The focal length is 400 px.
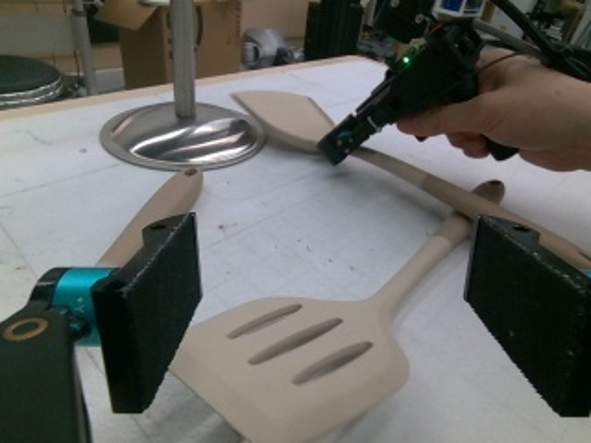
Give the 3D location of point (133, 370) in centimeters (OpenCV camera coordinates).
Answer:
(-2.8, 2.6, 7.0)

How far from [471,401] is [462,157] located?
0.28 meters

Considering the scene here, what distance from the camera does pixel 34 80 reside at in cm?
104.1

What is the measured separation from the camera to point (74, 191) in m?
0.28

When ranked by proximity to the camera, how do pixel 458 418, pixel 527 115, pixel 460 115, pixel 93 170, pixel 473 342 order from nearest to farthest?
pixel 458 418
pixel 473 342
pixel 527 115
pixel 460 115
pixel 93 170

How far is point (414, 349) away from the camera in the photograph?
7.99 inches

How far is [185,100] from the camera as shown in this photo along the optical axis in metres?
0.36

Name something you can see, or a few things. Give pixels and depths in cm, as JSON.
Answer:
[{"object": "slotted turner", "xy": [296, 355], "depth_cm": 16.7}]

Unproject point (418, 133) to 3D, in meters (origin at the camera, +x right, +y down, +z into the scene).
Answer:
(0.092, -0.066, 0.300)

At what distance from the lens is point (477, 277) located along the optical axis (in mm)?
109

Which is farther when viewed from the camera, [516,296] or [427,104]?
[427,104]

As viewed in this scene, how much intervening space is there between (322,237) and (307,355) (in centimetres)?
11.3

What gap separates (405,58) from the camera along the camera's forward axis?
0.28 meters

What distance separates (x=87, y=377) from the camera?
0.562 feet

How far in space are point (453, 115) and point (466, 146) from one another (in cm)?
4.2

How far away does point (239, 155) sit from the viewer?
13.64 inches

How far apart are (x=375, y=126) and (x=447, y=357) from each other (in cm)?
17.3

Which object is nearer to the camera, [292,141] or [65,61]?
[292,141]
